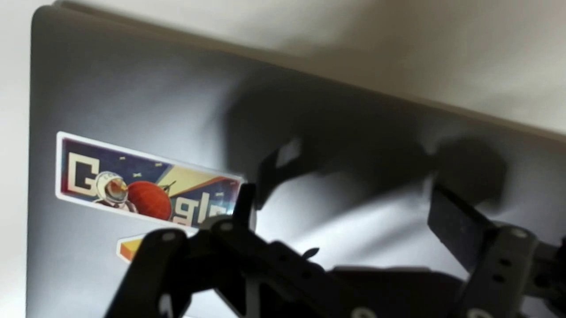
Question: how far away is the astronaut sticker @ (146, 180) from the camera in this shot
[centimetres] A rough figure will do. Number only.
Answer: 17

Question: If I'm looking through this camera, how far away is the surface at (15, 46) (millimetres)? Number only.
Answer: 161

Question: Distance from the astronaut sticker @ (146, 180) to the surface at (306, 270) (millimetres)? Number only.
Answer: 115

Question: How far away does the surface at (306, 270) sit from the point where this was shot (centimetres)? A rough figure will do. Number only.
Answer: 9

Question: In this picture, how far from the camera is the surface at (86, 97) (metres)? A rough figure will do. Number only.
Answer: 0.16

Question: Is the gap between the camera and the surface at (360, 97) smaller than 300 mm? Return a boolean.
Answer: true

